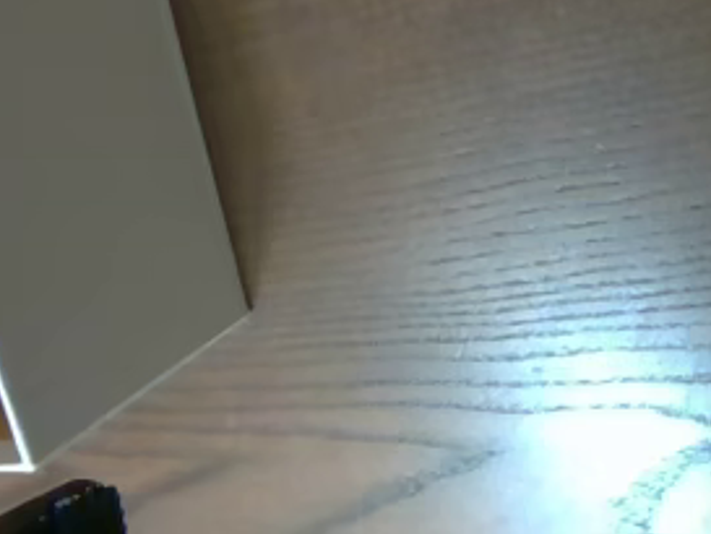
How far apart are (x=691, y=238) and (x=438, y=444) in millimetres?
119

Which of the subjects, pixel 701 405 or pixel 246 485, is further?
pixel 246 485

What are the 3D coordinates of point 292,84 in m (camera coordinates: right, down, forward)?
(-0.019, -0.059, 0.281)

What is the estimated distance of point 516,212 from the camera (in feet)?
0.861

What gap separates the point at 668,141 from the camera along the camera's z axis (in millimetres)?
235

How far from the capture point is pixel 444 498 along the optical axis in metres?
0.311

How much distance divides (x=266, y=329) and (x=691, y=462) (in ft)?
0.514

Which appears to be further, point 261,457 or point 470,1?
point 261,457

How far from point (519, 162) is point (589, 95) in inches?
1.20

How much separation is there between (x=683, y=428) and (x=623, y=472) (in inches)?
1.08

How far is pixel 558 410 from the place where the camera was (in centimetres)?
27.9

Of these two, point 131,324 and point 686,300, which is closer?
point 686,300

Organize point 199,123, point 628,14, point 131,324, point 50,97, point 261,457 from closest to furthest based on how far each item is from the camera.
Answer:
point 628,14, point 50,97, point 131,324, point 199,123, point 261,457

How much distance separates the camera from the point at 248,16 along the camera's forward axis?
0.280 meters

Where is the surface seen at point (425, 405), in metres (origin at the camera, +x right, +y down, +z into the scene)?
(0.026, 0.049, 0.301)

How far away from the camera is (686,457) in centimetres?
26.5

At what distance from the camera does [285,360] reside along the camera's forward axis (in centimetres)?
32.0

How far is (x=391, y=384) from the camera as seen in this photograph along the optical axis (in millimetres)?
304

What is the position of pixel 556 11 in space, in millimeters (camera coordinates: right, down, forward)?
(58, -74, 237)

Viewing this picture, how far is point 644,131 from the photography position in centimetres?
23.7

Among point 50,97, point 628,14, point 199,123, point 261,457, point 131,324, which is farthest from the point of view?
point 261,457
